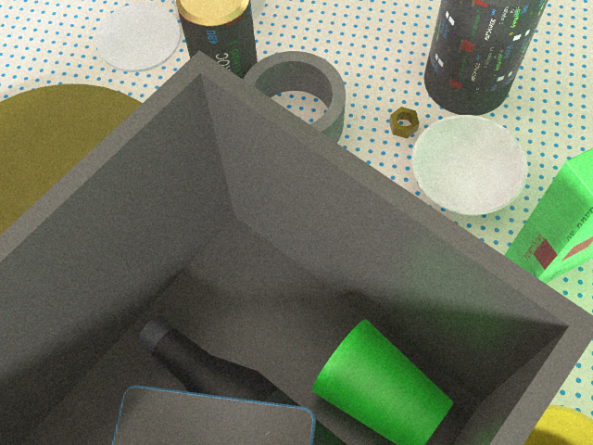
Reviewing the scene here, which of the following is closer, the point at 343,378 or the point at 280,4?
the point at 343,378

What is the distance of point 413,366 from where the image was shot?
0.534 m

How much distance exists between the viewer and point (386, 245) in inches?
18.16

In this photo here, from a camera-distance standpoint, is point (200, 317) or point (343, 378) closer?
point (343, 378)

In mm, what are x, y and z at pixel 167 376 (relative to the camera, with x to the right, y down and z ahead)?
(-110, 131, 588)

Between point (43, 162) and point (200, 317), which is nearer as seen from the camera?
point (200, 317)

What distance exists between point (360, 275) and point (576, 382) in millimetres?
211

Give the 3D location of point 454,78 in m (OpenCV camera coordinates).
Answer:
(0.149, -0.136, 0.653)

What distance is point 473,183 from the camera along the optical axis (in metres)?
0.658

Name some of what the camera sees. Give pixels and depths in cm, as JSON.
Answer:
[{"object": "cup", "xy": [382, 387], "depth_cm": 51.4}, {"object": "can", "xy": [220, 31], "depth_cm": 61.0}]

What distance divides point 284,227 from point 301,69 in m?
0.186

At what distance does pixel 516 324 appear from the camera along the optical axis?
1.373ft

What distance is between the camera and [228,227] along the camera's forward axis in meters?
0.646

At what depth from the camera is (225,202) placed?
2.016 feet

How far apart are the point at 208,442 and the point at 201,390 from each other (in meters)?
0.045

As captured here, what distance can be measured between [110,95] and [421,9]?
345mm

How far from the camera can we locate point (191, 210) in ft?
1.861

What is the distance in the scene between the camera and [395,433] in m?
0.515
